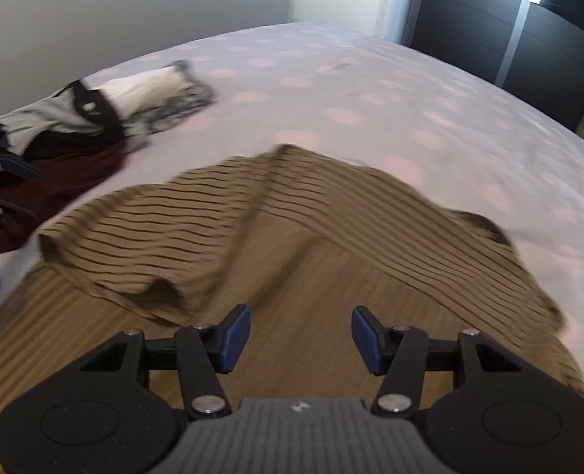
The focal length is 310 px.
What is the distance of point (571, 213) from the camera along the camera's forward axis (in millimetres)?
464

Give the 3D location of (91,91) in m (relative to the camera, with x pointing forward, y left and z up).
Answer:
(0.407, 0.333, 0.240)

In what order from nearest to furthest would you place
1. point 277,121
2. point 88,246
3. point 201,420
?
1. point 201,420
2. point 88,246
3. point 277,121

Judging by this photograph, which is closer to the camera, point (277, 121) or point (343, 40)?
point (277, 121)

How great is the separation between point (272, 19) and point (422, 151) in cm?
222.1

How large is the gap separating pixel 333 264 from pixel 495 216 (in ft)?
0.998

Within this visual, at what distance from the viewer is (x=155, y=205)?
342 mm

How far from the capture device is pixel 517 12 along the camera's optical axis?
1231mm

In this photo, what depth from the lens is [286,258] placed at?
31.1 cm

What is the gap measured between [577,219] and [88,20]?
2016mm

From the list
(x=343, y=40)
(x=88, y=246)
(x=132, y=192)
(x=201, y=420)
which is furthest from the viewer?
(x=343, y=40)

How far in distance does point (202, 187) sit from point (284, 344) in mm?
210

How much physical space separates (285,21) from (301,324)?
2.649 metres

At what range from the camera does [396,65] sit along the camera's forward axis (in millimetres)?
902

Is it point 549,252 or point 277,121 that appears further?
point 277,121

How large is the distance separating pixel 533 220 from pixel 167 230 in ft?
1.829

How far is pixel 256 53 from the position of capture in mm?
830

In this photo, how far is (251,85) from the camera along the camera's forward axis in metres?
0.641

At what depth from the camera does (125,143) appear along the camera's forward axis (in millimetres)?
405

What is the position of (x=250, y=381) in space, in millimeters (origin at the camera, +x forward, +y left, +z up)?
(235, 34, -116)

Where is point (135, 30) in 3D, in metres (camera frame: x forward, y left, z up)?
(1.317, 0.877, 1.134)

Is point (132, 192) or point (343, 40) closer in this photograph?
point (132, 192)

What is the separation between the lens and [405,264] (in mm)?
313
